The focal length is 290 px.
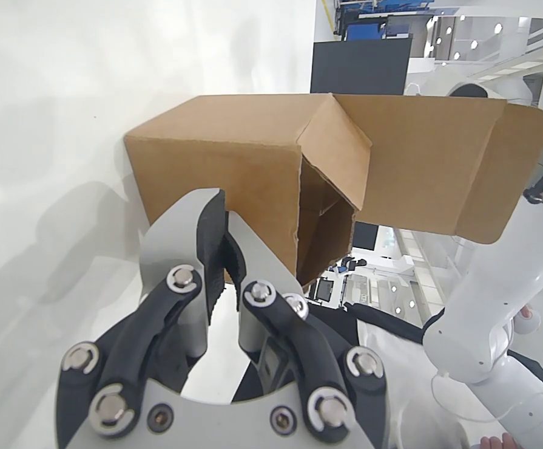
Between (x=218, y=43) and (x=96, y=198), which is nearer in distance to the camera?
(x=96, y=198)

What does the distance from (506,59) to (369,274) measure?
5666 mm

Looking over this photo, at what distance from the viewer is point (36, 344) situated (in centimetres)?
9.6

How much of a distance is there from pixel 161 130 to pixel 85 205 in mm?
50

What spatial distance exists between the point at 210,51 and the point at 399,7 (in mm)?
8200

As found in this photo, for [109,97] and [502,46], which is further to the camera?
[502,46]

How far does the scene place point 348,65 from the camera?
3.304 ft

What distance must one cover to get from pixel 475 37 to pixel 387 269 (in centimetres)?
552.4

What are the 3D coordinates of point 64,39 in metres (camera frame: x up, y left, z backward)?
(0.067, 0.073, -0.089)

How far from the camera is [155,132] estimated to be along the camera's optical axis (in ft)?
0.426

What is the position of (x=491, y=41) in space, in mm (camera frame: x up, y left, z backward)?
(4035, -4877, -6739)

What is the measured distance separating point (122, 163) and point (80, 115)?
0.031 m

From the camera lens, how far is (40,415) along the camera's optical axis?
10.1cm

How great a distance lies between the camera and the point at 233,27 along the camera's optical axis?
0.218 meters

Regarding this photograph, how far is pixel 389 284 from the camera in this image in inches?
261.60

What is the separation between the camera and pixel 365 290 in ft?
22.361

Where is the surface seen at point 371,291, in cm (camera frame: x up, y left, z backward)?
(-144.4, -212.7, -668.5)

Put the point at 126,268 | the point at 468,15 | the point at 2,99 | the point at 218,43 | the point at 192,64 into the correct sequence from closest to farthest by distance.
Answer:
the point at 2,99
the point at 126,268
the point at 192,64
the point at 218,43
the point at 468,15

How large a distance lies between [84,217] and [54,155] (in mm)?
28

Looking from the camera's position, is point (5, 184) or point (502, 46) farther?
point (502, 46)

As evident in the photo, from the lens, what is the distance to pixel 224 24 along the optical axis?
20.2 cm

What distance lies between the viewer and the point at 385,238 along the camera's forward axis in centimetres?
743.8

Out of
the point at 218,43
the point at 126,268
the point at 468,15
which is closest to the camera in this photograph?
the point at 126,268
